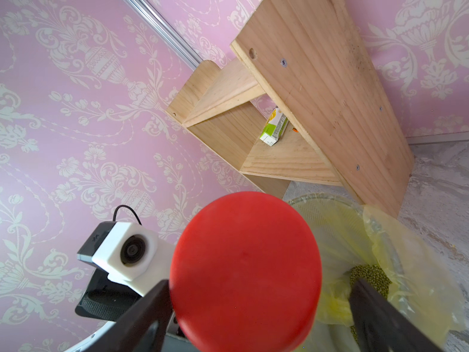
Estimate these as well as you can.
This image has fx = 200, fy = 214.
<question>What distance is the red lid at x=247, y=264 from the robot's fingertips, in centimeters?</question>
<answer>It's 2.0 centimeters.</answer>
